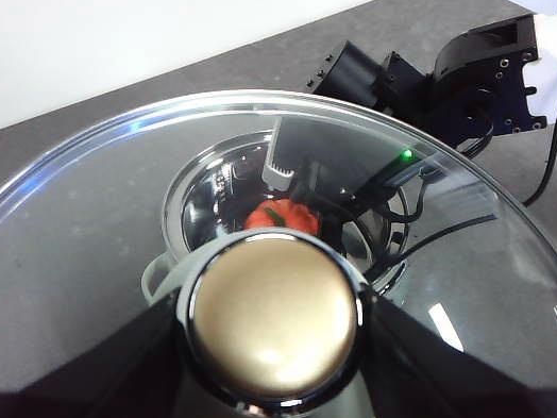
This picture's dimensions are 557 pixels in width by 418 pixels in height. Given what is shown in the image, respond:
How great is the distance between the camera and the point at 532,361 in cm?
50.1

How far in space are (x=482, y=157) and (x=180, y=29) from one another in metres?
0.550

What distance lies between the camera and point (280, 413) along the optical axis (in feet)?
0.325

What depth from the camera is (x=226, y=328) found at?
0.343ft

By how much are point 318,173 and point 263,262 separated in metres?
0.131

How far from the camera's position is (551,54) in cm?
33.5

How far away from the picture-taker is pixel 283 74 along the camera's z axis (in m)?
0.876

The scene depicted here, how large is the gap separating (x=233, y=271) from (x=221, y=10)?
0.854m

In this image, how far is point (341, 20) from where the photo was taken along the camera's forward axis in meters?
1.003

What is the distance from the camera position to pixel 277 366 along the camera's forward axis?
10.0 cm

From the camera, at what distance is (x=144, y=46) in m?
0.832

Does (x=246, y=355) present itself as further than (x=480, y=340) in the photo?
No

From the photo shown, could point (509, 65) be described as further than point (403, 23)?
No

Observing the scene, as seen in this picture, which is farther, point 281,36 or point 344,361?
point 281,36

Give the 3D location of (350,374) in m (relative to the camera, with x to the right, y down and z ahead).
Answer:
(0.015, 0.036, 0.105)

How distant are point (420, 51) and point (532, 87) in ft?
1.974

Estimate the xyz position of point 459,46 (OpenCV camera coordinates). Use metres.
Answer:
(0.141, -0.127, 0.379)

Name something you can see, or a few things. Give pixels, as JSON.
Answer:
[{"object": "open pot bowl", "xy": [202, 203]}, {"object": "lid", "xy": [63, 255]}, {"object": "pumpkin", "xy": [280, 216]}]
